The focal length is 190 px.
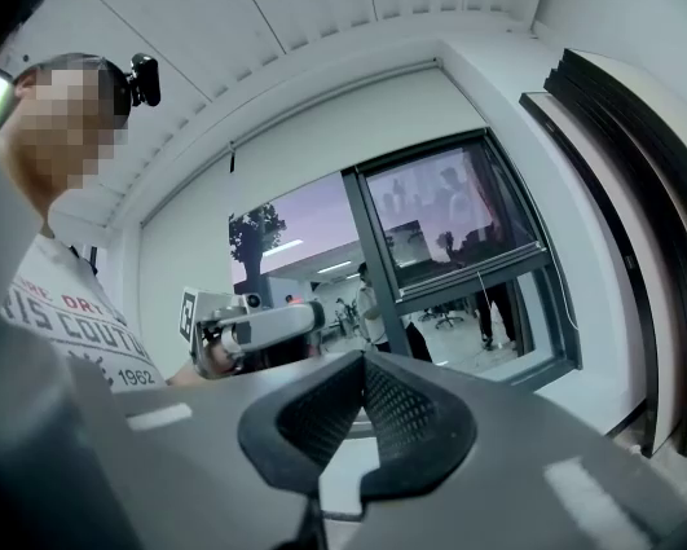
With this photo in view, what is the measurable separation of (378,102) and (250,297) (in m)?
1.358

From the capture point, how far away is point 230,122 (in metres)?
1.128

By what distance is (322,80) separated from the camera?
964mm

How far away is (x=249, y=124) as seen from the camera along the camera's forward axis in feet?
3.816

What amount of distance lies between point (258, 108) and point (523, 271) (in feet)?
6.392

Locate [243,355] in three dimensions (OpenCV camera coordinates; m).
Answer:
(-0.098, 0.079, 0.178)

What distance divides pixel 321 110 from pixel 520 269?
154.7 centimetres

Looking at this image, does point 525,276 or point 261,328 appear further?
point 525,276

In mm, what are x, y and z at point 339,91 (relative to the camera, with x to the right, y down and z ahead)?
(-60, -1250, 1016)

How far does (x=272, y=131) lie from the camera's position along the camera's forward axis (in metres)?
1.182

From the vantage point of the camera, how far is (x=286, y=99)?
3.439 feet

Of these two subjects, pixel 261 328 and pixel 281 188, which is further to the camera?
pixel 281 188

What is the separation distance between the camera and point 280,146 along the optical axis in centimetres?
113.5

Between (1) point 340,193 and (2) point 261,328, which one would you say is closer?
(2) point 261,328

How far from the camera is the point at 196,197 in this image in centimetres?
137.0

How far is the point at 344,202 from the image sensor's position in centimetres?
98.9

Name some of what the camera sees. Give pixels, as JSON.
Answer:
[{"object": "window", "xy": [465, 254]}]

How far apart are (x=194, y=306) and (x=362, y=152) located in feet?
3.544
